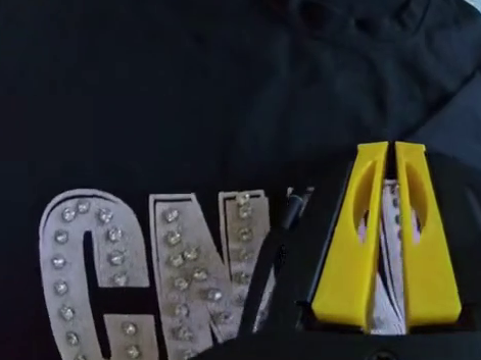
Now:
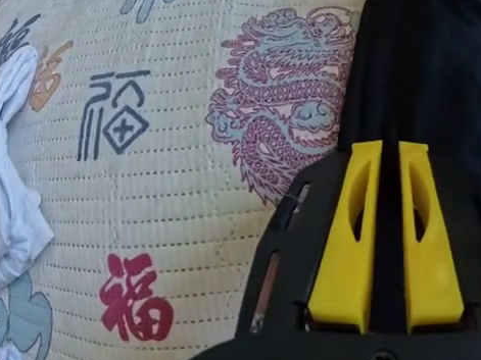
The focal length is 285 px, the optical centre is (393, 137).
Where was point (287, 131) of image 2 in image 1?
out of view
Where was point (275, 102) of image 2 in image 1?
out of view
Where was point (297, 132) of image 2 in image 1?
out of view
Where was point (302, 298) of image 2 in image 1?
on the gripper
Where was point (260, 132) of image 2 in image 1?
out of view
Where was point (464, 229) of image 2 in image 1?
on the gripper
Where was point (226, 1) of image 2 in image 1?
out of view
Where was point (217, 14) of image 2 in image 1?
out of view
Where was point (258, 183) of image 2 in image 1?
out of view
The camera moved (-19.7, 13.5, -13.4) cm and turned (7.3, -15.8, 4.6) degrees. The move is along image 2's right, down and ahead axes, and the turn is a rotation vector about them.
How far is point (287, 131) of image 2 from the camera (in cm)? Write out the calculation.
Same point in image 1: out of view, so can't triangulate
Estimated depth ~ 17.6 cm
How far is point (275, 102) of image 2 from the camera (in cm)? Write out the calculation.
Same point in image 1: out of view, so can't triangulate
Estimated depth ~ 18.1 cm
